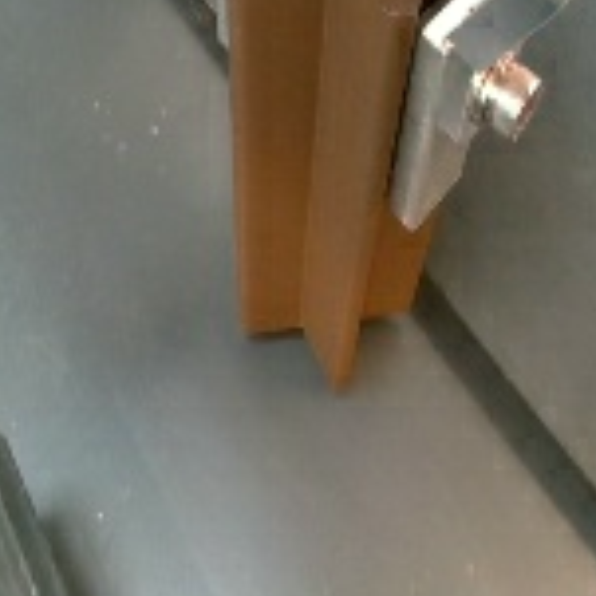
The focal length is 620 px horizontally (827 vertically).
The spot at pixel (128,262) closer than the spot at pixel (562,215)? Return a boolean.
False
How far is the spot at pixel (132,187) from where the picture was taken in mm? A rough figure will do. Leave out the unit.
213
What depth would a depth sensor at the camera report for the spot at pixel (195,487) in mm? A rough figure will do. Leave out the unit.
173
